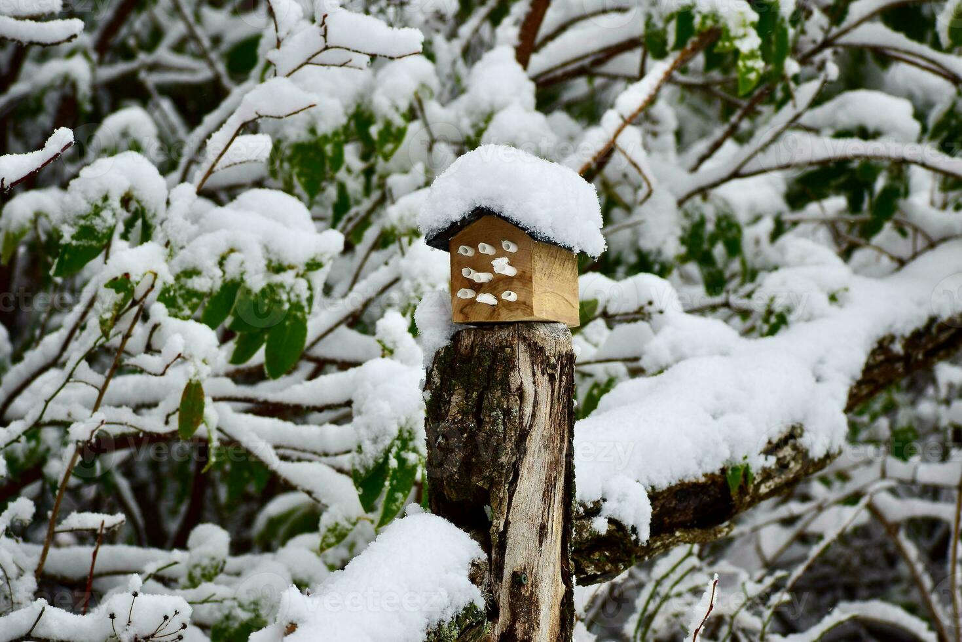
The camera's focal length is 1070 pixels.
How wide do my fingers need to spread to hold the wooden front panel at x=498, y=281? 0.072m.
how far apart the wooden bee house at x=508, y=274 and the snow cap on roof at x=516, y=198 0.065m.
Is the wooden bee house at x=508, y=274's width under 0.04m? Answer yes or no. No.
Between the wooden bee house at x=508, y=274 and the green leaf at x=400, y=477, which object is physically bigger? The wooden bee house.
Order the green leaf at x=400, y=477 and the snow cap on roof at x=516, y=198 by distance to the camera: which is closest? The snow cap on roof.
what depth is the wooden front panel at x=498, y=281 at 0.940m.
